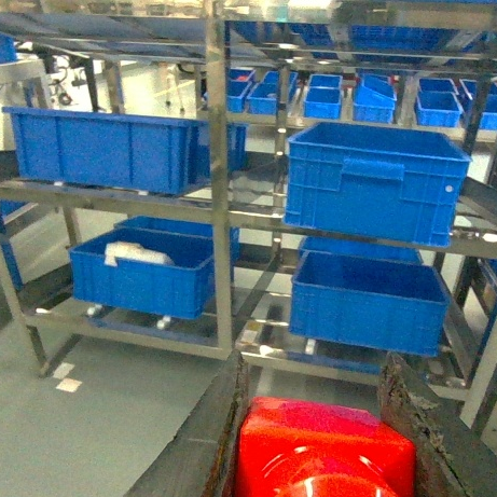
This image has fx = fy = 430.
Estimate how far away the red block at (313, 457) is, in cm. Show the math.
Physical size ≈ 3.2 cm
Edge pixels: (235, 457), (415, 457)
Apparent size = 415 - 235 = 180 px
Distance = focal length * physical size / apparent size = 430 * 3.2 / 180 = 7.6 cm
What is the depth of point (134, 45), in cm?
121.7
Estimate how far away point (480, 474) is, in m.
0.065
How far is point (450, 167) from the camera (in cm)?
74.3
